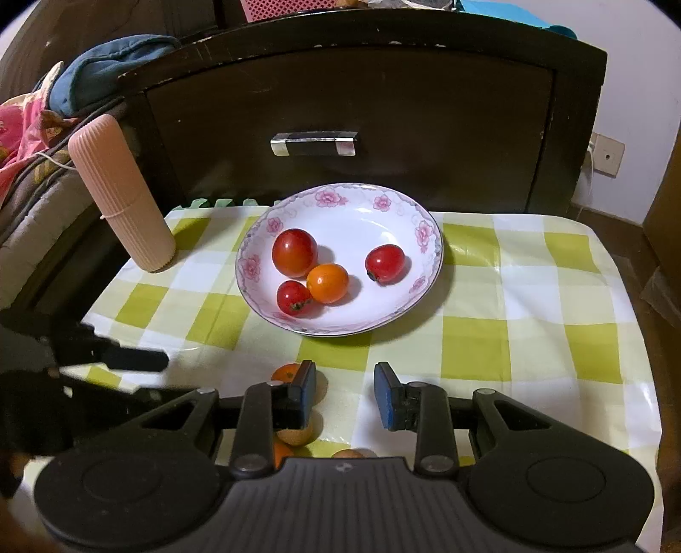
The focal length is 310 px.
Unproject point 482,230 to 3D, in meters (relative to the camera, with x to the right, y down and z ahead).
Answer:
(0.145, -0.068, 0.305)

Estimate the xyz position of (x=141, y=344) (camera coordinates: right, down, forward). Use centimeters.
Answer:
(-20.4, 5.0, 27.2)

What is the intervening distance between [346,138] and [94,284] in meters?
0.375

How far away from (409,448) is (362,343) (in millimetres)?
92

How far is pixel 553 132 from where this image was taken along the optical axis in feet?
0.719

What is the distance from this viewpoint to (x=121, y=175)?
24.0 cm

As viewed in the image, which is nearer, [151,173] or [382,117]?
[382,117]

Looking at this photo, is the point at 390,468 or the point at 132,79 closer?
the point at 390,468

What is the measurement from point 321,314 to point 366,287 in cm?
4.6

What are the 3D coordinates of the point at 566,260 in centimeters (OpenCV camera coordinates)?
(22.3, -3.5, 26.0)

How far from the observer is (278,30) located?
0.214 meters

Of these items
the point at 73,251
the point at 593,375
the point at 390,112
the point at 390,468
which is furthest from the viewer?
the point at 73,251

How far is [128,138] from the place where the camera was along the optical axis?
34.8 centimetres

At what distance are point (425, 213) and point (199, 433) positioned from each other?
272 millimetres

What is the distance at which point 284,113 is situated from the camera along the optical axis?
29.1cm

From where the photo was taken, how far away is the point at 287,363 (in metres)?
0.250

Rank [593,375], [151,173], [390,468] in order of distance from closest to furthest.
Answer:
[390,468] < [593,375] < [151,173]

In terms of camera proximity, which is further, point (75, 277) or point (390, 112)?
point (75, 277)

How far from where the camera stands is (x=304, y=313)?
262 millimetres

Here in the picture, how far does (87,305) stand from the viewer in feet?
1.040

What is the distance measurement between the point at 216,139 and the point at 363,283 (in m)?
0.256

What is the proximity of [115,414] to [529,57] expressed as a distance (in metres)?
0.378

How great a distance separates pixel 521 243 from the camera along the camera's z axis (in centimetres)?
28.4
